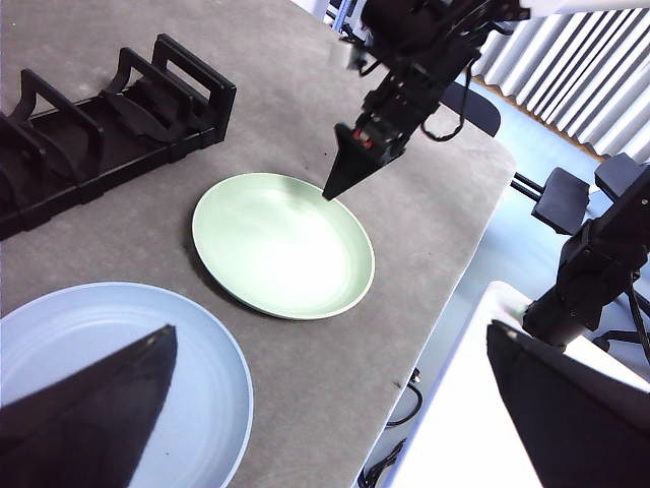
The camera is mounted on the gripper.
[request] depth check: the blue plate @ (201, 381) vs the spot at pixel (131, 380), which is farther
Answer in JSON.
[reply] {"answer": "blue plate @ (201, 381)"}
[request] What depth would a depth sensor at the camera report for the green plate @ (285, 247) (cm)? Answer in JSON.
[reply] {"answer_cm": 51.3}
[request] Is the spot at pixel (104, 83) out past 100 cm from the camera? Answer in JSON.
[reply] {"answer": false}
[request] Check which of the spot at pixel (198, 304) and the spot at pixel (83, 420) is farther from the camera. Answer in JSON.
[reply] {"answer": "spot at pixel (198, 304)"}
